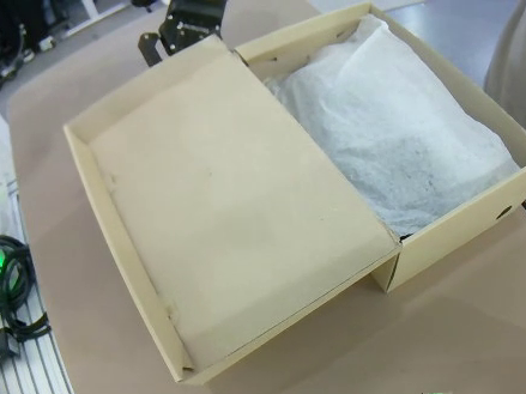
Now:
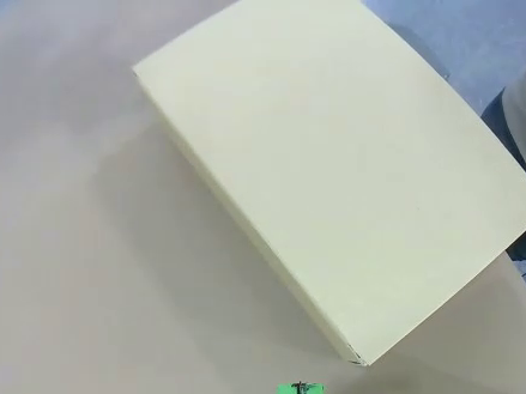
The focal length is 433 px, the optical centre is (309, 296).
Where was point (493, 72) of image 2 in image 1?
hidden
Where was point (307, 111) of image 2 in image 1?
[364, 85]
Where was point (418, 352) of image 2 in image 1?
[463, 296]
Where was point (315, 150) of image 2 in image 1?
[371, 108]
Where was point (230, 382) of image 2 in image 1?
hidden
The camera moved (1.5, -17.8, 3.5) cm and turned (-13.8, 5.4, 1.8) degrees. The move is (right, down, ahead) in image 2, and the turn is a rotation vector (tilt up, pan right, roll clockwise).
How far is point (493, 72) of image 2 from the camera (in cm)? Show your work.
Same point in image 1: hidden, so can't triangulate
Depth ≈ 151.1 cm
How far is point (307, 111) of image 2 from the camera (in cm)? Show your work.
Same point in image 1: (364, 85)
Lens distortion: too large to triangulate
Depth ≈ 33.4 cm
